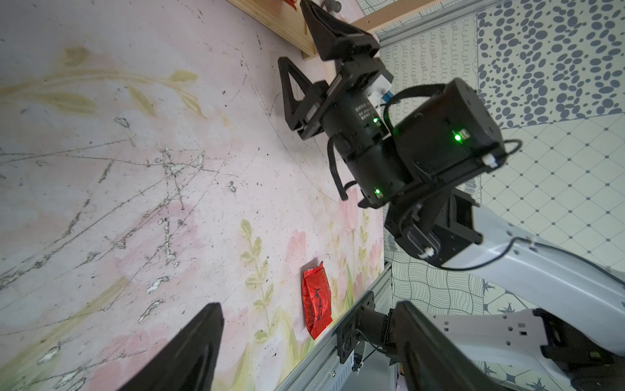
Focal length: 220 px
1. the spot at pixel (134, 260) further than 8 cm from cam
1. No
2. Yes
2. Yes
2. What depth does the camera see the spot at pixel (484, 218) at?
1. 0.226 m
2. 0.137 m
1. 0.226 m
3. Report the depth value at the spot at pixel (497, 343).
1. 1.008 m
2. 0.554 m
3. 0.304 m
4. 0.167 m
3. 0.304 m
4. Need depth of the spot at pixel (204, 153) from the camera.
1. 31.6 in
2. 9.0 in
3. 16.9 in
2. 9.0 in
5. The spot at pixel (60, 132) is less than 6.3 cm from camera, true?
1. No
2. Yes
1. No
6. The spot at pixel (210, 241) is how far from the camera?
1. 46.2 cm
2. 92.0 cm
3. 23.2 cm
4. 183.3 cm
3. 23.2 cm
